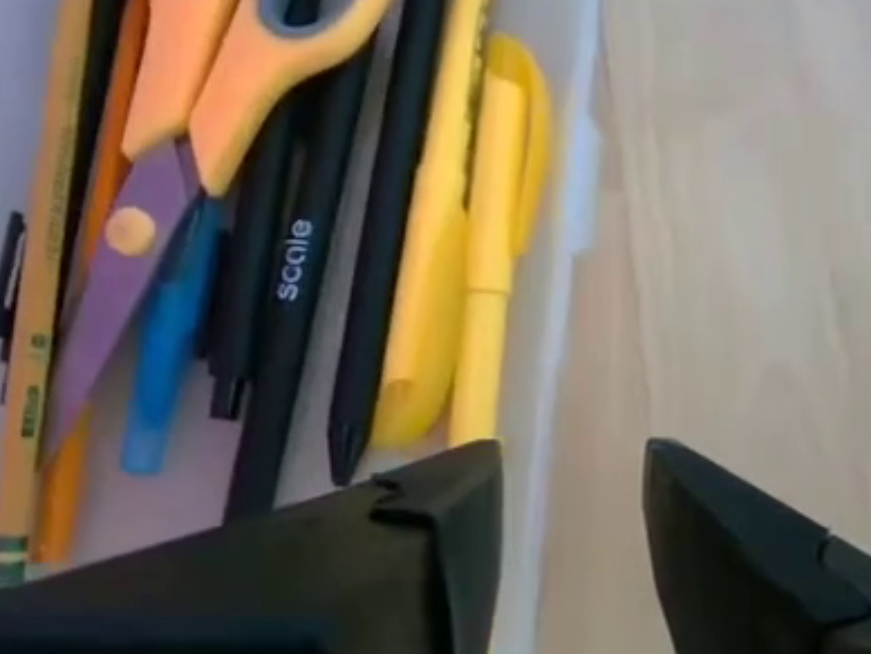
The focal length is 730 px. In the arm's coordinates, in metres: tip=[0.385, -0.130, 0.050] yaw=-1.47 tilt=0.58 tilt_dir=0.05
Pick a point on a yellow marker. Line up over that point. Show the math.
Yellow marker: pixel (457, 249)
Spot straight below the gripper: (523, 485)
Gap right in the picture: about -0.014 m
Gap up in the picture: about 0.050 m
Picture right, in the arm's axes = (cos(yaw), sin(yaw)) = (cos(-1.47), sin(-1.47)) = (0.101, -0.995)
Picture up, in the arm's axes = (-sin(yaw), cos(yaw)) = (0.995, 0.101)
Move = gap right * picture right + gap up * picture up = -0.014 * (0.101, -0.995) + 0.050 * (0.995, 0.101) = (0.048, 0.019) m
Goal = tip + move = (0.385, -0.130) + (0.048, 0.019) = (0.433, -0.111) m
Distance to move = sqrt(0.048^2 + 0.019^2) = 0.052 m
Already lined up (within 0.02 m)? 0.052 >= 0.02, so no
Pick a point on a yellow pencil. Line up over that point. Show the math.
Yellow pencil: pixel (43, 319)
Spot straight below the gripper: (523, 485)
Gap right in the picture: about -0.099 m
Gap up in the picture: about 0.034 m
Picture right, in the arm's axes = (cos(yaw), sin(yaw)) = (cos(-1.47), sin(-1.47)) = (0.101, -0.995)
Picture up, in the arm's axes = (-sin(yaw), cos(yaw)) = (0.995, 0.101)
Move = gap right * picture right + gap up * picture up = -0.099 * (0.101, -0.995) + 0.034 * (0.995, 0.101) = (0.024, 0.102) m
Goal = tip + move = (0.385, -0.130) + (0.024, 0.102) = (0.409, -0.028) m
Distance to move = sqrt(0.024^2 + 0.102^2) = 0.105 m
Already lined up (within 0.02 m)? 0.105 >= 0.02, so no
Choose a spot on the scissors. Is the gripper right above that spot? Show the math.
Scissors: pixel (220, 59)
Spot straight below the gripper: (523, 485)
Gap right in the picture: about -0.064 m
Gap up in the picture: about 0.087 m
Picture right, in the arm's axes = (cos(yaw), sin(yaw)) = (cos(-1.47), sin(-1.47)) = (0.101, -0.995)
Picture up, in the arm's axes = (-sin(yaw), cos(yaw)) = (0.995, 0.101)
Move = gap right * picture right + gap up * picture up = -0.064 * (0.101, -0.995) + 0.087 * (0.995, 0.101) = (0.080, 0.072) m
Goal = tip + move = (0.385, -0.130) + (0.080, 0.072) = (0.465, -0.058) m
Distance to move = sqrt(0.080^2 + 0.072^2) = 0.108 m
Lined up (within 0.02 m)? 0.108 >= 0.02, so no
